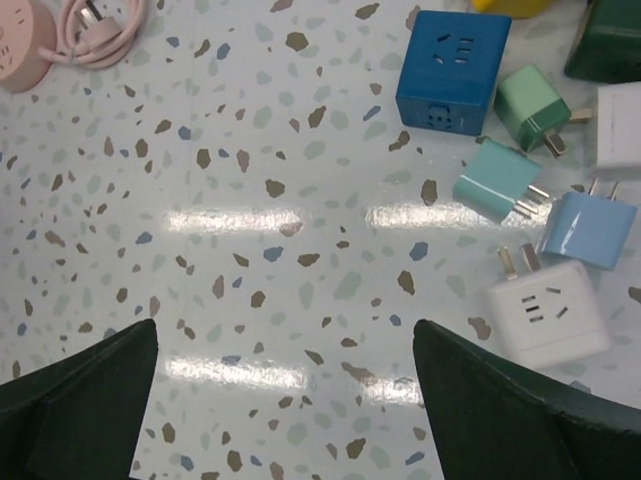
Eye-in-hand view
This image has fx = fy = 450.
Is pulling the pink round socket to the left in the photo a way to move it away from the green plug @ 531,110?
yes
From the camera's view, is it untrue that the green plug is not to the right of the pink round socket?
yes
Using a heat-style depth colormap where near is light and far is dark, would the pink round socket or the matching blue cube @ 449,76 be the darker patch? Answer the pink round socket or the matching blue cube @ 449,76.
the pink round socket
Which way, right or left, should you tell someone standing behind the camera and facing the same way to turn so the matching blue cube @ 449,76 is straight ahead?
right
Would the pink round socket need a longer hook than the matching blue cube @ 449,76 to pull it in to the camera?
yes
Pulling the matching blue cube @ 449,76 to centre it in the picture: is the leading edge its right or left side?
left
